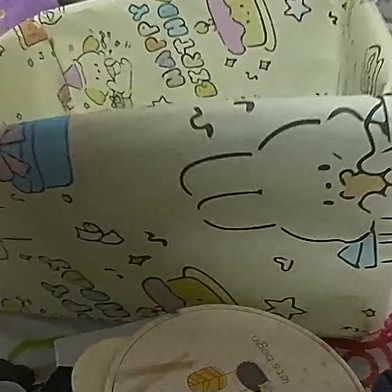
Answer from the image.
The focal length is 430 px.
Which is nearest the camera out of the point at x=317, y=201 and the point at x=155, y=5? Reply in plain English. It looks like the point at x=317, y=201 is nearer.
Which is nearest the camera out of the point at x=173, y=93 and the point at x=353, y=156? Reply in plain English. It looks like the point at x=353, y=156 is nearer.
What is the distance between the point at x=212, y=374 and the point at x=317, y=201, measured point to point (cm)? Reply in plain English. 5cm or so.
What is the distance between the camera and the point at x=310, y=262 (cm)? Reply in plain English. About 12cm.
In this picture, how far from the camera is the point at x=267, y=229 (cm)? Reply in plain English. It's about 12cm away.
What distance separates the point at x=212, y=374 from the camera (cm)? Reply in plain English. It's 11cm away.
